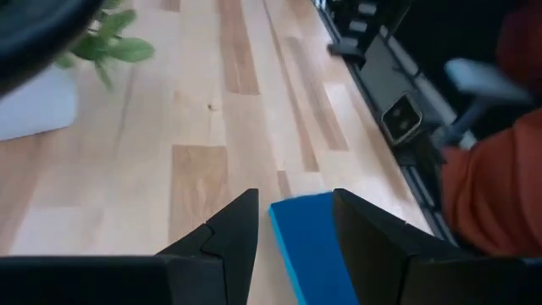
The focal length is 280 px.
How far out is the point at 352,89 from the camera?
0.358 metres

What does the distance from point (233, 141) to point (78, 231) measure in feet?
0.437

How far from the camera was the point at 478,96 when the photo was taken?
24.58 inches

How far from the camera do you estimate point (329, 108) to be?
0.319 metres

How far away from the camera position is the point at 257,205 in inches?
3.63

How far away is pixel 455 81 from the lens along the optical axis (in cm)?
61.5

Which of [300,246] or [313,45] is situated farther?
[313,45]

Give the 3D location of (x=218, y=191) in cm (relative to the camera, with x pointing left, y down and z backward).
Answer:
(4.3, 2.8, -21.7)

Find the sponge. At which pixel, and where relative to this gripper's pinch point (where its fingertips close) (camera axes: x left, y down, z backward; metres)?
(309,246), offset (-0.016, 0.047, -0.087)

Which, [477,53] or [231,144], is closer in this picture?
[231,144]

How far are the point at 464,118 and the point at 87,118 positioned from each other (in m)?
0.848

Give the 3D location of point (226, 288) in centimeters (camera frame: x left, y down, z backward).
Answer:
(1.0, 3.0, -6.1)

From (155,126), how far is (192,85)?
6.7 centimetres

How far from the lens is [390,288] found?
6.5cm

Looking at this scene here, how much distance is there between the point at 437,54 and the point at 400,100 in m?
2.247

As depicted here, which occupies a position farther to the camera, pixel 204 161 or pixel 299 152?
pixel 299 152

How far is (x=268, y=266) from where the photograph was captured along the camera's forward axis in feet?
0.629

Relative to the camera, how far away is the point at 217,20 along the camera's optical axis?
37.4 centimetres
